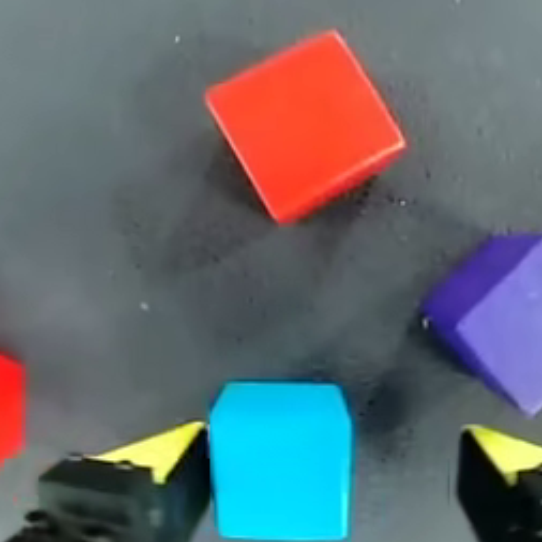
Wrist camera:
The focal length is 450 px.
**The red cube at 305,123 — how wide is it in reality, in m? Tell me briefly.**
In reality, the red cube at 305,123 is 0.030 m wide.

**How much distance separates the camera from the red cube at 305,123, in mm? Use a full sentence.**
Looking through the camera, the red cube at 305,123 is about 84 mm away.

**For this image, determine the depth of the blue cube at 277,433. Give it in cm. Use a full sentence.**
Along the camera's viewing axis, the blue cube at 277,433 is 8.7 cm out.

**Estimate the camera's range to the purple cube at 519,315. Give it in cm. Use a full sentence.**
From where the picture was taken, the purple cube at 519,315 is about 8.7 cm away.

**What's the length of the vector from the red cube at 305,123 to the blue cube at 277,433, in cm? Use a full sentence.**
A straight line from the red cube at 305,123 to the blue cube at 277,433 would be 6.2 cm long.

